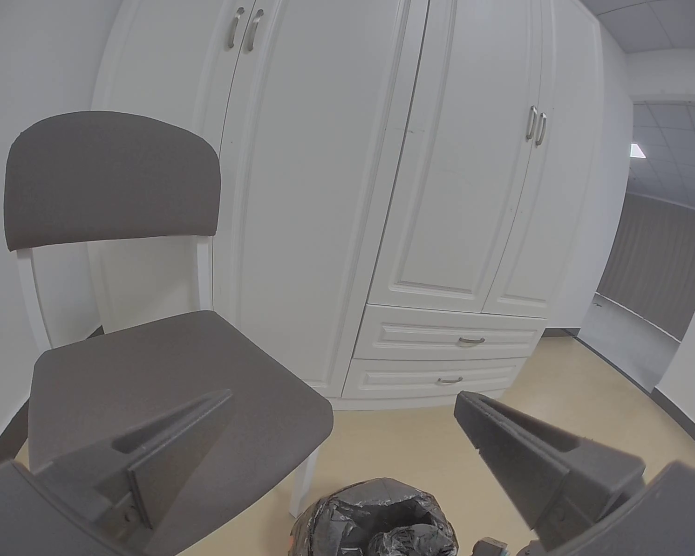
the depth at pixel (511, 275)? Use a full sentence.
Answer:
The camera depth at pixel (511, 275) is 0.696 meters.
Say which is more distant from the camera: pixel (366, 375) or pixel (299, 249). Use a full sentence.
Answer:
Looking at pixel (366, 375) and pixel (299, 249), the one further back is pixel (366, 375).
Identify the one closer to the camera: pixel (460, 269) or pixel (500, 336). Use a full sentence.
Answer:
Comparing pixel (460, 269) and pixel (500, 336), the smaller distance from the camera belongs to pixel (460, 269).
So how far away from us is pixel (311, 200) in this picture? Use a full sentence.
Answer:
Pixel (311, 200) appears at a camera distance of 0.522 meters.
Tell me the distance from the camera to pixel (391, 329). Use a full sentence.
Answer:
In camera coordinates, pixel (391, 329) has a depth of 0.684 meters.
